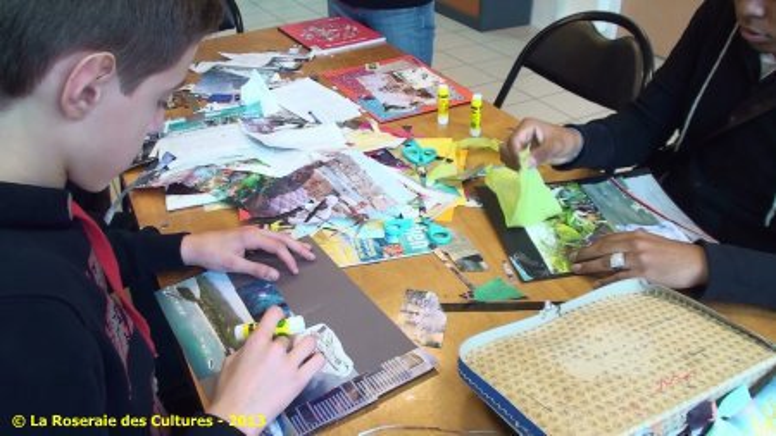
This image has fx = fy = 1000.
**Question:** Work out how long the magazine with red cover seen at <395, 88> is. Answer in m.
**Answer:** 0.3 meters.

**Question:** Can you tell me which is farther away, the magazine with red cover seen at <395, 88> or the white paper sheet seen at <228, 150>?
**Answer:** The magazine with red cover.

**Question:** The green paper cutout seen at <521, 195>: how wide in m?
**Answer:** 0.1 meters.

